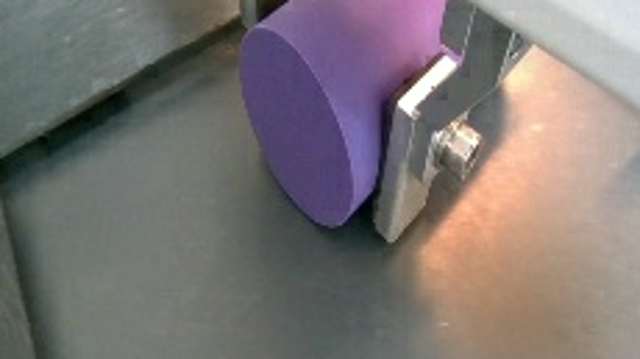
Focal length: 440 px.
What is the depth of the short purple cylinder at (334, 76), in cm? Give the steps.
Real size ≈ 4.1 cm
Endpoints: (249, 36), (385, 100)
Size in pixels = √((385 - 249)² + (100 - 36)²) = 150 px
Depth = focal length × real size / size in pixels = 440 × 4.1 / 150 = 12.0 cm
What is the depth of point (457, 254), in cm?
13.6
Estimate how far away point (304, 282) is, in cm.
13.5
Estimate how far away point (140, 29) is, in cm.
17.4
